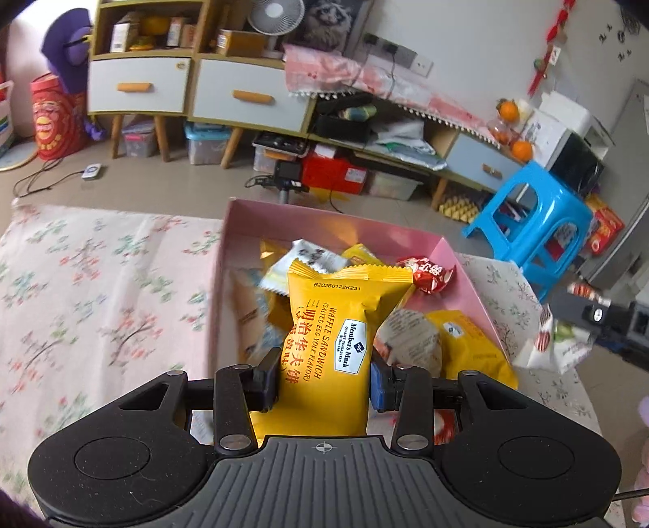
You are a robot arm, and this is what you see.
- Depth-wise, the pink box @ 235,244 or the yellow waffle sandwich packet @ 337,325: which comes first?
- Looks like the yellow waffle sandwich packet.
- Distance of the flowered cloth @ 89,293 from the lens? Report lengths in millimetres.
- I'd say 206 millimetres.
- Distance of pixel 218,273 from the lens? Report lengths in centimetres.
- Depth: 21.9 centimetres.
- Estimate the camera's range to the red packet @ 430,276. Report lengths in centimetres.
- I'd say 30.5 centimetres.
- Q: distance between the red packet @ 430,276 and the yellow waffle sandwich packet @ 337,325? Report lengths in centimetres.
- It's about 20.6 centimetres.
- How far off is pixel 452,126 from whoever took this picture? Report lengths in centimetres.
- The camera is 92.3 centimetres from pixel 452,126.
